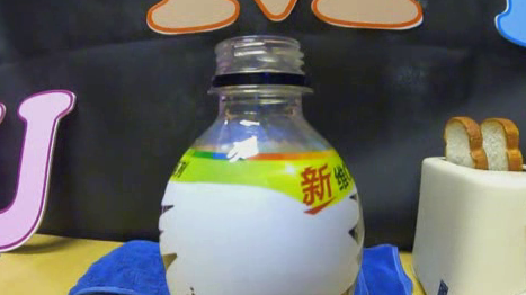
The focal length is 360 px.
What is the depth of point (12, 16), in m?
0.422
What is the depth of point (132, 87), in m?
0.470
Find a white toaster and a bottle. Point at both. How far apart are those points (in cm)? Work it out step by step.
White toaster: at (499, 218), depth ~ 23.1 cm
Bottle: at (259, 226), depth ~ 7.8 cm
Difference across the image ~ 17.6 cm
Depth difference = 23.1 - 7.8 = 15.3 cm
Distance = sqrt(difference across the image**2 + depth difference**2) = sqrt(17.6**2 + 15.3**2) = 23.3 cm
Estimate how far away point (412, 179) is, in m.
0.456
